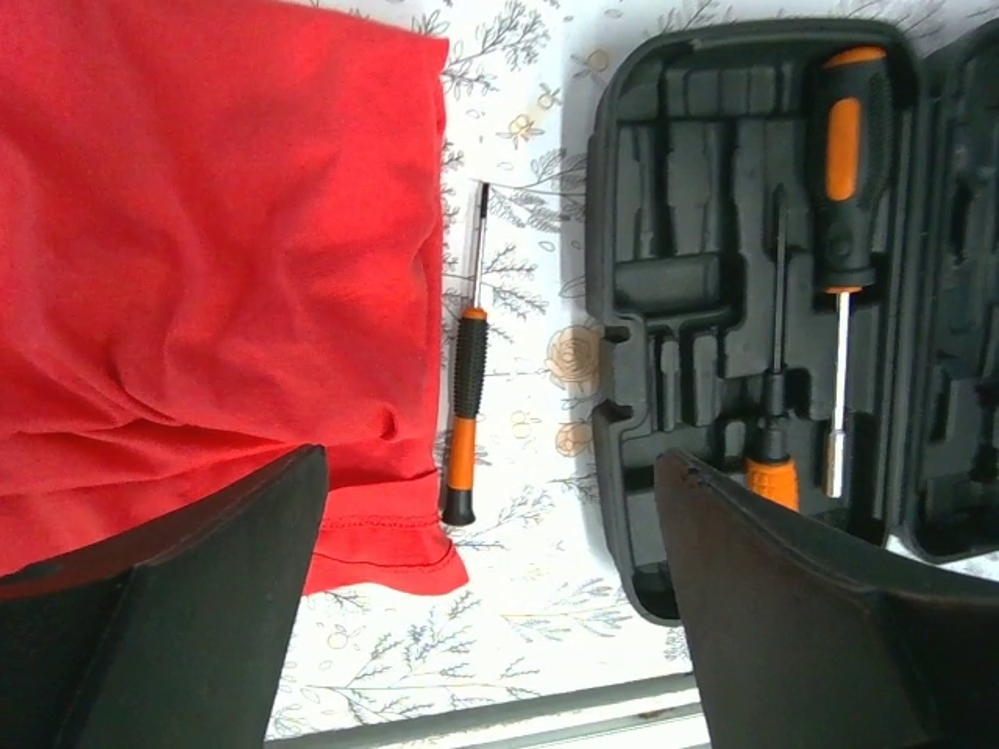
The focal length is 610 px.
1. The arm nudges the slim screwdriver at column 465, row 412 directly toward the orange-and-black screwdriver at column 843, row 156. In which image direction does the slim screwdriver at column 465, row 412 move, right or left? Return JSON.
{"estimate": "right"}
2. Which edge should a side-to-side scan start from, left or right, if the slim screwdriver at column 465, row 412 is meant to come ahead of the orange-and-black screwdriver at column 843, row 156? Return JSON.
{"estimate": "left"}
